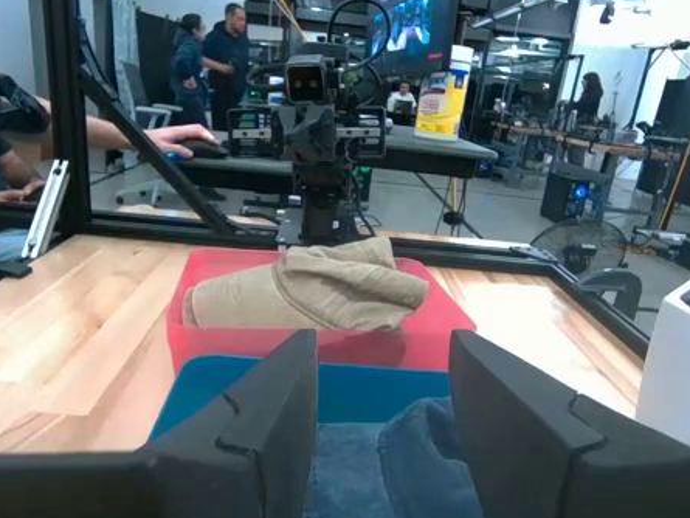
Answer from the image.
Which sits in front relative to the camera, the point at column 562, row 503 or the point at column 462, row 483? the point at column 562, row 503
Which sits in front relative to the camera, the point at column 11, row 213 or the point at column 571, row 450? the point at column 571, row 450
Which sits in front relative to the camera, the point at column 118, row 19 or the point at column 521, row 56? the point at column 118, row 19
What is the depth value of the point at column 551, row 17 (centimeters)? approximately 453.8cm
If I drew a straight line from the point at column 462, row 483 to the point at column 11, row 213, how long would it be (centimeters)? approximately 84.1cm
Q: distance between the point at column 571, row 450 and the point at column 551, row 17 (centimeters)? approximately 531.4cm
